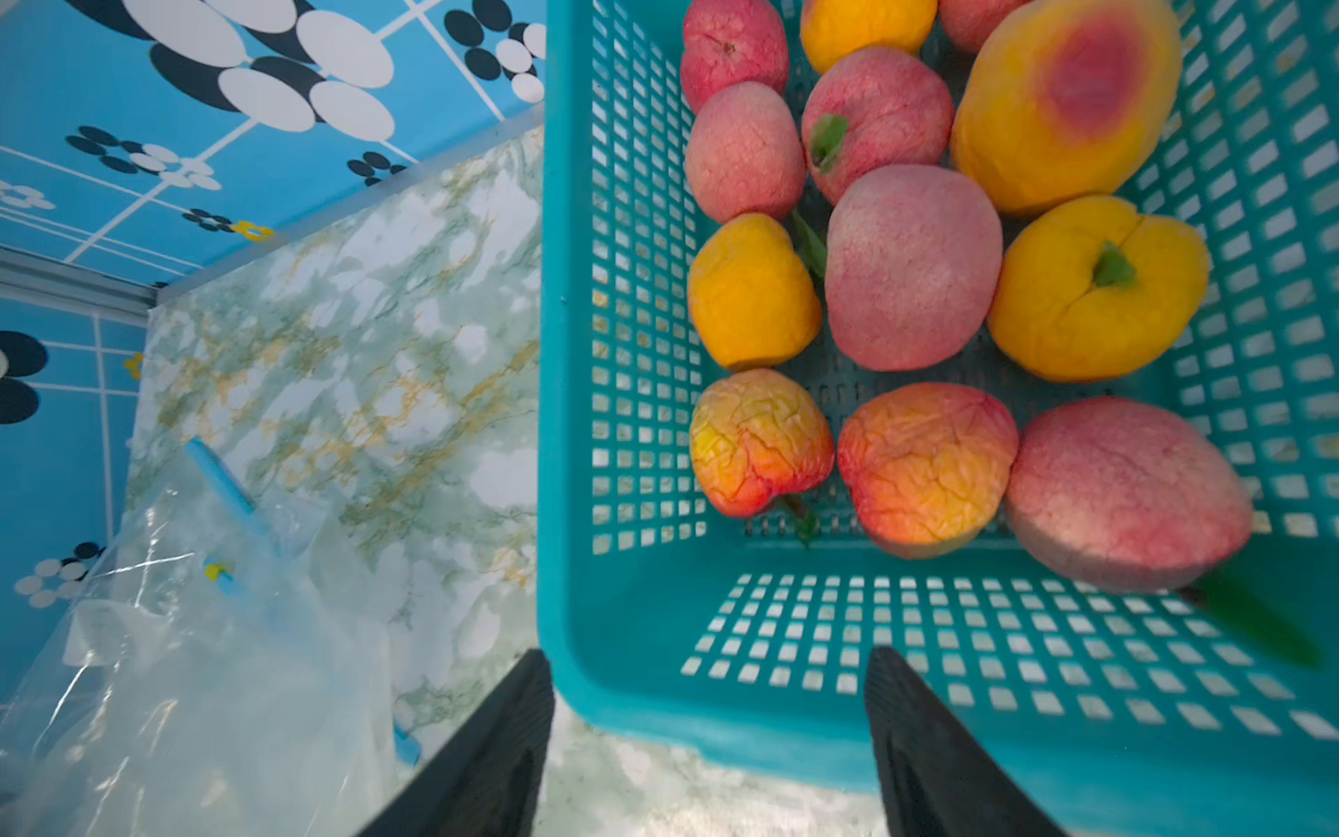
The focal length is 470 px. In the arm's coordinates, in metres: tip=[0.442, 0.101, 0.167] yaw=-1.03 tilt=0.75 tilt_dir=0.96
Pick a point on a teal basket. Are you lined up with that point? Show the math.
Teal basket: at (796, 653)
Where the gripper would land, going straight down: (784, 599)
Offset right in the image ≈ 0.009 m
Offset up in the image ≈ -0.011 m
Image right, in the arm's axes = (cos(yaw), sin(yaw)) = (cos(-1.03), sin(-1.03)) = (0.515, -0.857)
Image up, in the arm's axes = (-sin(yaw), cos(yaw)) = (0.857, 0.515)
Move = offset right × image right + offset up × image up = 0.009 × (0.515, -0.857) + (-0.011) × (0.857, 0.515) = (-0.005, -0.013) m
Target = tip + move = (0.442, 0.101) + (-0.005, -0.013) = (0.437, 0.088) m
Distance to move = √((-0.005)² + (-0.013)²) = 0.014 m
Lined up (within 0.02 m)? 0.014 < 0.02, so yes
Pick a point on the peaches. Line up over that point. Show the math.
Peaches: at (912, 269)
Where the gripper would land, going straight down: (784, 599)
Offset right in the image ≈ 0.053 m
Offset up in the image ≈ 0.114 m
Image right, in the arm's axes = (cos(yaw), sin(yaw)) = (cos(-1.03), sin(-1.03)) = (0.515, -0.857)
Image up, in the arm's axes = (-sin(yaw), cos(yaw)) = (0.857, 0.515)
Move = offset right × image right + offset up × image up = 0.053 × (0.515, -0.857) + 0.114 × (0.857, 0.515) = (0.125, 0.013) m
Target = tip + move = (0.442, 0.101) + (0.125, 0.013) = (0.567, 0.114) m
Distance to move = √(0.125² + 0.013²) = 0.126 m
Lined up already (within 0.02 m)? 0.126 ≥ 0.02, so no
